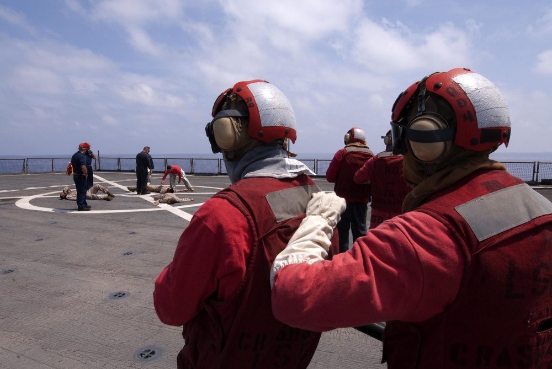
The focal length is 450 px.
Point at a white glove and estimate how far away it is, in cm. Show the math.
Pixel: (312, 232)
Edges: (271, 286), (338, 197)
Size in pixels = sqrt((338 - 271)**2 + (286 - 197)**2) = 111 px
Real size ~ 26.4 cm
Depth = focal length * real size / size in pixels = 450 * 26.4 / 111 = 107.0 cm
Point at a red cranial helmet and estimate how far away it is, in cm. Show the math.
Pixel: (449, 115)
Edges: (391, 124), (507, 106)
Size in pixels = sqrt((507 - 391)**2 + (124 - 106)**2) = 117 px
Real size ~ 25.9 cm
Depth = focal length * real size / size in pixels = 450 * 25.9 / 117 = 99.6 cm
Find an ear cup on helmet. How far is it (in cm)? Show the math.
Pixel: (428, 146)
Edges: (425, 114), (429, 161)
Size in pixels = sqrt((429 - 425)**2 + (161 - 114)**2) = 47 px
Real size ~ 10.4 cm
Depth = focal length * real size / size in pixels = 450 * 10.4 / 47 = 99.6 cm
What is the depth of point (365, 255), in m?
0.866
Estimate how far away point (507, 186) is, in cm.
92.4
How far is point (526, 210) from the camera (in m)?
0.886
